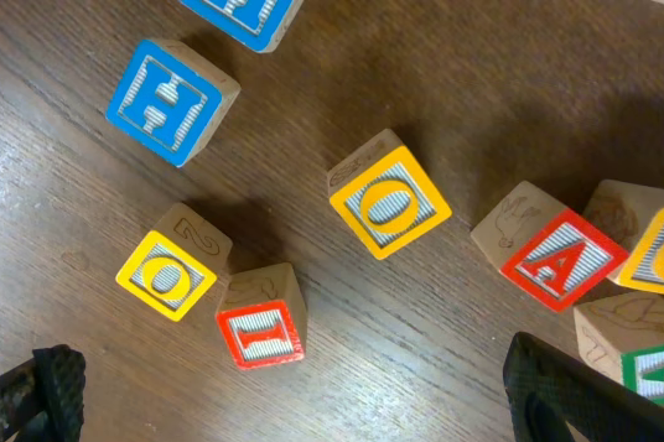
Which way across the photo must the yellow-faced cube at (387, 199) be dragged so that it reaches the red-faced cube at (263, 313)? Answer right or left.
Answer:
left
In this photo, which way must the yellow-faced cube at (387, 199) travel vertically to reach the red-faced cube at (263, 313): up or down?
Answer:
down
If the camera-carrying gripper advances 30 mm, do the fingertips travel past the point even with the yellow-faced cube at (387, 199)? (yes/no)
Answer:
No.
